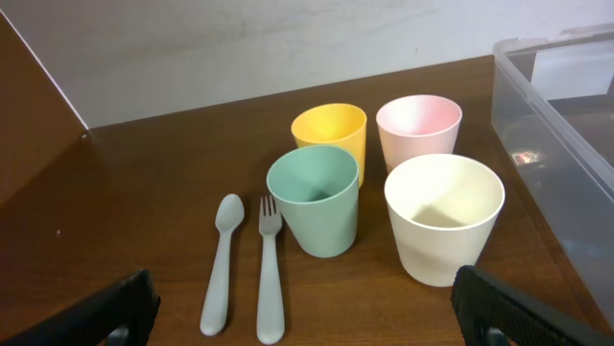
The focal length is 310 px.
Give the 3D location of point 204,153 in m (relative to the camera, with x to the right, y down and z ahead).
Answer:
(-0.165, -0.033, 0.497)

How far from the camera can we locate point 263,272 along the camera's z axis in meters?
0.29

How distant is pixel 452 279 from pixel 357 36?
1.495 ft

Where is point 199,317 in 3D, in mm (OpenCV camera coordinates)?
(-96, 126, 273)

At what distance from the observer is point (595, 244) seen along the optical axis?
0.656ft

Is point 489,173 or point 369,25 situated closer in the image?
point 489,173

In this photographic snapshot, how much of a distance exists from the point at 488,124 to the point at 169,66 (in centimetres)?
56.2

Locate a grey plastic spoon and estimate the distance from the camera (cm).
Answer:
[223, 264], 30.4 cm

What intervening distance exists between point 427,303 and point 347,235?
83 millimetres

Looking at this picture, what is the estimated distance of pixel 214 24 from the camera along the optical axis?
21.84 inches

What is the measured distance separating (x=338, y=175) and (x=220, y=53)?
416mm

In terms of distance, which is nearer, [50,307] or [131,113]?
[50,307]

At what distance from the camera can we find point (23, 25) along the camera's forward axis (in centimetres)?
57.0

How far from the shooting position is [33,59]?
0.60 meters

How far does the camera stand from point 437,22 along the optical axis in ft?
1.76

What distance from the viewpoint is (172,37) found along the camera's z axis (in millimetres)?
570

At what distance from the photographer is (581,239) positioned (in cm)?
21.6

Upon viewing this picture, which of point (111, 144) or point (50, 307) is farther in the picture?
point (111, 144)

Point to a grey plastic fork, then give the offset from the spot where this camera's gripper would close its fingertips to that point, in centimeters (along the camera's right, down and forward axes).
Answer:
(271, 269), offset (-3.4, 5.5, 19.4)
